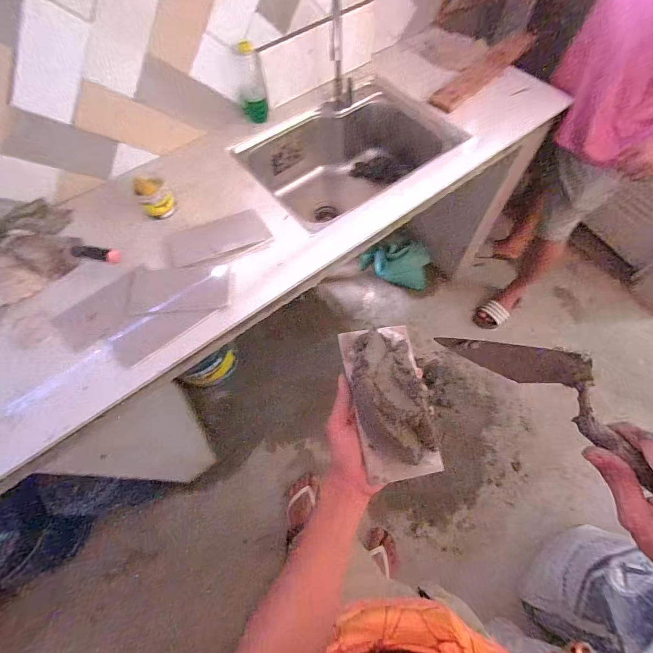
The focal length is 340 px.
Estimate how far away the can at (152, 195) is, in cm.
78.0
